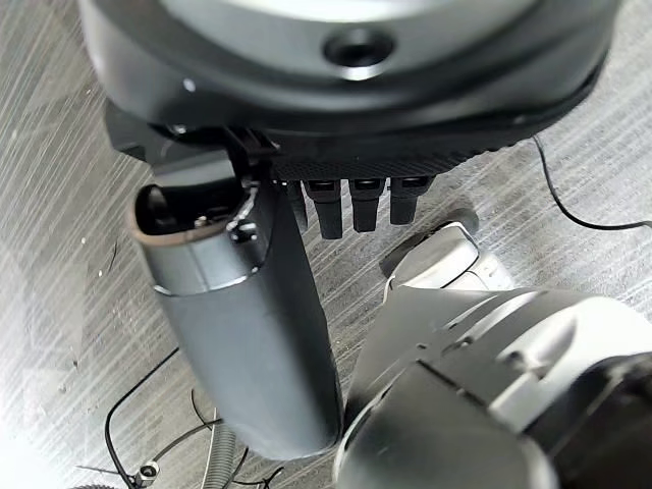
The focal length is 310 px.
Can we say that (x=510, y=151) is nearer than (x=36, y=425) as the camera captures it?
Yes

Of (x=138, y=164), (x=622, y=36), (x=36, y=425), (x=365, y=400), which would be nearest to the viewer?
(x=365, y=400)

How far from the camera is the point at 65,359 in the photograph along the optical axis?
0.891 metres

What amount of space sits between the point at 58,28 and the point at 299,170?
1095mm

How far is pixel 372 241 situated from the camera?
1.968ft

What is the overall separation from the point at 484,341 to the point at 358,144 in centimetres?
9.7

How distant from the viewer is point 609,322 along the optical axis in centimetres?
10.6

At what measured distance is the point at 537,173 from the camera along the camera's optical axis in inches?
20.61

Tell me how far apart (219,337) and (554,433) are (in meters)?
0.089

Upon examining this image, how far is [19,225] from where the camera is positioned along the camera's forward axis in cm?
87.9

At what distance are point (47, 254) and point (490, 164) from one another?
1.123m

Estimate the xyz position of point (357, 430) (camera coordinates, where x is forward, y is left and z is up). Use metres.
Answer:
(0.114, -0.012, -0.065)

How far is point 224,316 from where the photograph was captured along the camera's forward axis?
0.070 metres

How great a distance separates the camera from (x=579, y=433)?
77mm

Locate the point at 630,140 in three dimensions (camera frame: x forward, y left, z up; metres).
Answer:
(0.485, -0.484, 0.182)

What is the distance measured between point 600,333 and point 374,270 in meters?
0.503

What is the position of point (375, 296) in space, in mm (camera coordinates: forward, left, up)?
(611, -99, -84)

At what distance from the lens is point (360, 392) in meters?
0.131

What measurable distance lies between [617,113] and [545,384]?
61.9 cm

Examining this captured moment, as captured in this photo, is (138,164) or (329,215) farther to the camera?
(138,164)

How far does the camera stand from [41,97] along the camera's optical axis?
80.0 centimetres

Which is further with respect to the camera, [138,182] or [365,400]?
[138,182]

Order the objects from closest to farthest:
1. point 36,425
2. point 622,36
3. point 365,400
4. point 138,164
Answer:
point 365,400 → point 622,36 → point 138,164 → point 36,425
